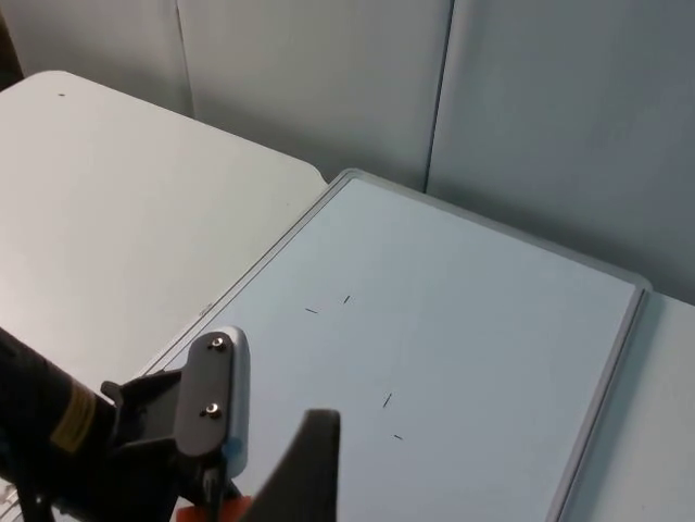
Is pixel (653,402) more in the foreground than pixel (432,132)? Write 1 for yes and 0 for no. 1
I'm wondering how far pixel (293,504) is from pixel (653,402). Give it in inches. Reply in plain English. That's roughly 25 in.
How long would a straight line from pixel (230,71) to pixel (432,132) be (inches)? Reply in plain English. Approximately 12 in.
How distant is pixel (95,47) from pixel (297,401) (inches)? Reply in plain English. Straight line: 29 in.
the depth at pixel (293,504) (inches)? Reply in plain English. 3 in, roughly.
Range to pixel (95,47) (inches)? Reply in plain English. I'd estimate 41 in.
